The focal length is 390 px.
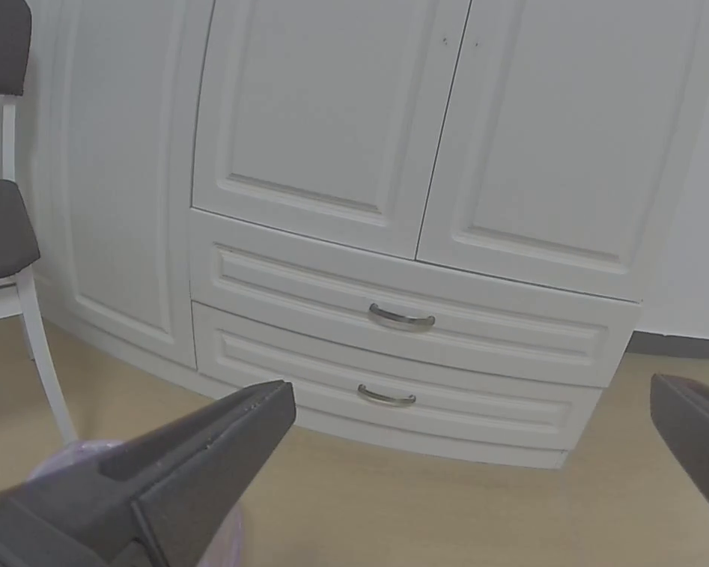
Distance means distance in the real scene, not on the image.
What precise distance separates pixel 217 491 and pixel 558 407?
0.753m

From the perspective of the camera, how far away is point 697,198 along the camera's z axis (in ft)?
2.880

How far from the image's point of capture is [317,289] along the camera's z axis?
68.0 cm

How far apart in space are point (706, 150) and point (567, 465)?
39.09 inches

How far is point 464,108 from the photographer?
0.495 meters

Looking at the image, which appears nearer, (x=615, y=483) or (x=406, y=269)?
(x=406, y=269)

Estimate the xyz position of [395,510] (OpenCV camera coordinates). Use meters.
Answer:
(0.056, 0.426, 0.704)

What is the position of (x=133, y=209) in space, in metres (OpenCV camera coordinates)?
(-0.431, -0.121, 0.724)

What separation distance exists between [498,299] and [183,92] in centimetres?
62.5

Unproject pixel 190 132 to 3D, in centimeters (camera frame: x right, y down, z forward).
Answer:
(-28.7, -23.6, 62.3)

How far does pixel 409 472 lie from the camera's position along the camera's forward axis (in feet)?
2.566

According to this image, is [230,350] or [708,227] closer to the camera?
[230,350]

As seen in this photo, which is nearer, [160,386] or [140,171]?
[140,171]

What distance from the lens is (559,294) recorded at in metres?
0.572

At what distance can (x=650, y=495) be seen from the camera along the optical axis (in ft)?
2.226

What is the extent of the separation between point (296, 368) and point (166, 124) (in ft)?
1.624

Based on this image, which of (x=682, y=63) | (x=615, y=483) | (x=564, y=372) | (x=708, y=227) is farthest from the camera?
(x=708, y=227)

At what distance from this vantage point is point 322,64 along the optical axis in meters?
0.521

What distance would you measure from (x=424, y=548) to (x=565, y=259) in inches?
21.86

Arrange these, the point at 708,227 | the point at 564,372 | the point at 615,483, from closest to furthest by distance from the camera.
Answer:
the point at 564,372 < the point at 615,483 < the point at 708,227

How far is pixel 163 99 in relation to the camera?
0.611 metres

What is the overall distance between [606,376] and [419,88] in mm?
598

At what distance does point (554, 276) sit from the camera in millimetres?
566
